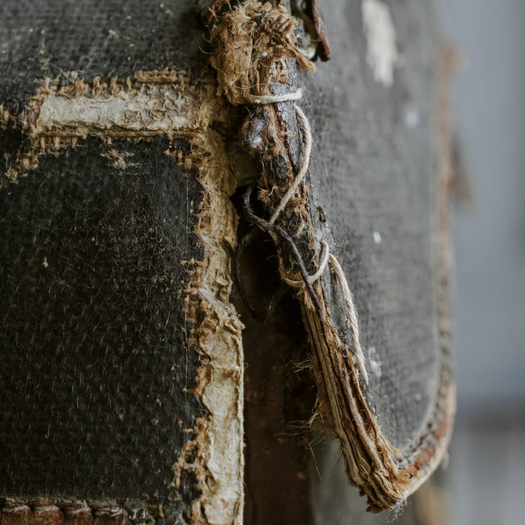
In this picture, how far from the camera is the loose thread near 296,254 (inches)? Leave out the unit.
6.7

